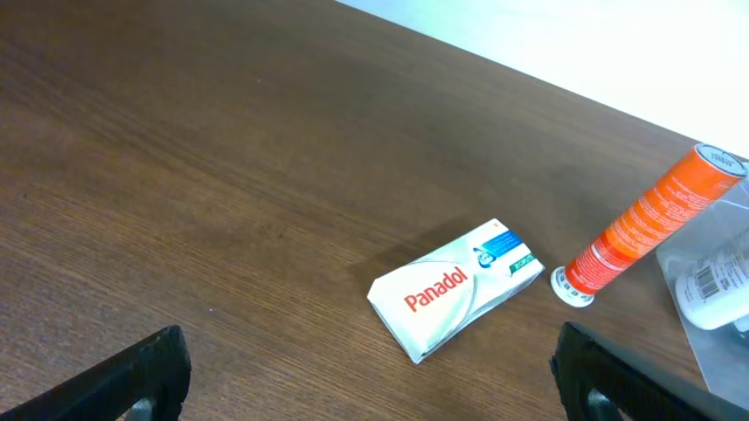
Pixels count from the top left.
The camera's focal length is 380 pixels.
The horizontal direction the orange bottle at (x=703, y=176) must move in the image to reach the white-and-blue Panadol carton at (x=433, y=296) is left.
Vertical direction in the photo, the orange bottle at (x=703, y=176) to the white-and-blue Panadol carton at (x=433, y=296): down.
